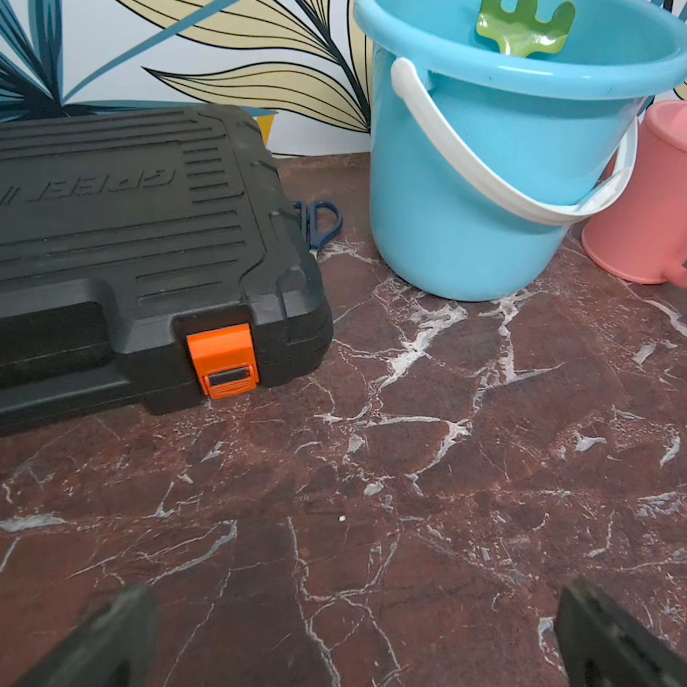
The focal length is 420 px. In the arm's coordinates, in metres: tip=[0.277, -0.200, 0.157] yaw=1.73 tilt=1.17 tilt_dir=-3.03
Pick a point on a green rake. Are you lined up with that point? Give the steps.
Green rake: pixel (526, 24)
Going straight down, the gripper lands at: (323, 673)
Offset right in the picture ≈ 0.137 m
Offset up in the picture ≈ 0.394 m
Picture right, in the arm's axes = (cos(yaw), sin(yaw)) = (cos(1.73), sin(1.73)) = (-0.159, 0.987)
Picture up, in the arm's axes = (-sin(yaw), cos(yaw)) = (-0.987, -0.159)
Move = offset right * picture right + offset up * picture up = 0.137 * (-0.159, 0.987) + 0.394 * (-0.987, -0.159) = (-0.411, 0.073) m
Goal = tip + move = (0.277, -0.200) + (-0.411, 0.073) = (-0.134, -0.127) m
Distance to move = sqrt((-0.411)^2 + 0.073^2) = 0.417 m
Lined up (within 0.02 m)? 0.417 >= 0.02, so no
